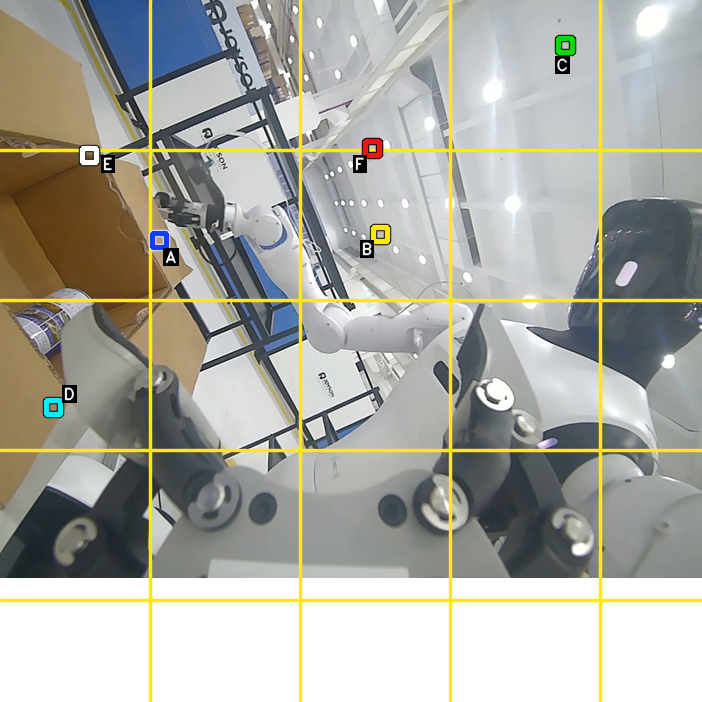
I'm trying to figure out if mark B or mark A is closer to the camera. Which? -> mark A
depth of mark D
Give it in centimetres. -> 19.4
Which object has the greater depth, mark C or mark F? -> mark F
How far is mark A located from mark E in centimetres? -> 16.4
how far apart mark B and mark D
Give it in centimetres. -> 761.0
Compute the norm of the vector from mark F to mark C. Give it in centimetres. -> 377.4
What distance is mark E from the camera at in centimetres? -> 38.9
